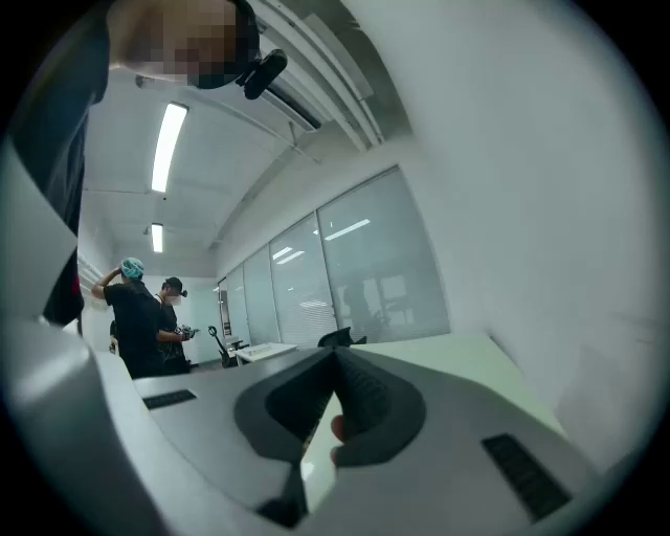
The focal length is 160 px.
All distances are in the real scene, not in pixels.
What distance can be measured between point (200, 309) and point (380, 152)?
16.524ft

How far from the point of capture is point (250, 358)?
4.717 ft

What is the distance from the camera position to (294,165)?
221.7 cm

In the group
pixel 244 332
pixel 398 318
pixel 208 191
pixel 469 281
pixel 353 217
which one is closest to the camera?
pixel 469 281

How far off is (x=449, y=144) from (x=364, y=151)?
3.521ft

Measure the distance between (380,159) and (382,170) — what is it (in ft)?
0.488

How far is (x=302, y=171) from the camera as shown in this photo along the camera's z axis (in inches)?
82.95

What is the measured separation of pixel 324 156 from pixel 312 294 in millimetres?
1837

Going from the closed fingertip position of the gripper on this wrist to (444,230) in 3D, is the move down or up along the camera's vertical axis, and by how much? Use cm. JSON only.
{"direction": "up", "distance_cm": 34.7}

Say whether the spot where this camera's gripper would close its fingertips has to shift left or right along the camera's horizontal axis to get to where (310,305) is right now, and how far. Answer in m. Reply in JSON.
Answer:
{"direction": "left", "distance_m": 0.314}

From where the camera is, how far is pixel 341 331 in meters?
1.152

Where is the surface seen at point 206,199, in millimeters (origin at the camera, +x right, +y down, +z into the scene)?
(-2401, -1249, 2287)

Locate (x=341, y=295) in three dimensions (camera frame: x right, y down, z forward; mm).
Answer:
(45, 294, 1612)

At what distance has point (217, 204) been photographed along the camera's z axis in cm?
250.1

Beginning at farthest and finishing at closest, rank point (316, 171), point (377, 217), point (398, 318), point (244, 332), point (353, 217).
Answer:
point (244, 332)
point (316, 171)
point (353, 217)
point (377, 217)
point (398, 318)

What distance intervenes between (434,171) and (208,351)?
5.552 metres

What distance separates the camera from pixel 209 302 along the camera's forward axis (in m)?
3.548

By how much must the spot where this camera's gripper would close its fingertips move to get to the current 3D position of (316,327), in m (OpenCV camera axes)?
(-0.234, 0.641, 1.650)

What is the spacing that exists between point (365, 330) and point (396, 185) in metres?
1.423

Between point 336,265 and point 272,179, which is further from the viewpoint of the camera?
point 272,179

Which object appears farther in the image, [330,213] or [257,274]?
[257,274]

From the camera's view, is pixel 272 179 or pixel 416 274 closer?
pixel 416 274

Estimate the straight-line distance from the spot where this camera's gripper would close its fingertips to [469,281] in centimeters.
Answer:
134.0

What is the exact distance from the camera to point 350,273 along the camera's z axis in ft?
5.176

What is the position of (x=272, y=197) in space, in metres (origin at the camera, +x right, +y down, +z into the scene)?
(-1.104, -1.195, 2.460)

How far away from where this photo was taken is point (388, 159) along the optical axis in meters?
1.405

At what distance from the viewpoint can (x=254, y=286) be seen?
8.397 feet
